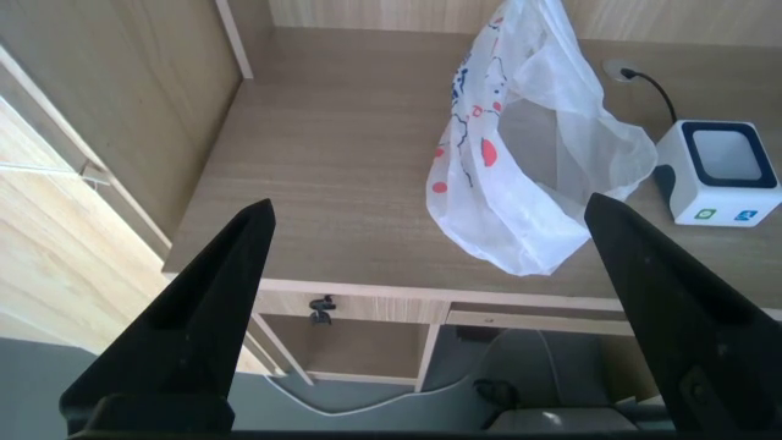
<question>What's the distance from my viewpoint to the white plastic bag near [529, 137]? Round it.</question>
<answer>0.54 m</answer>
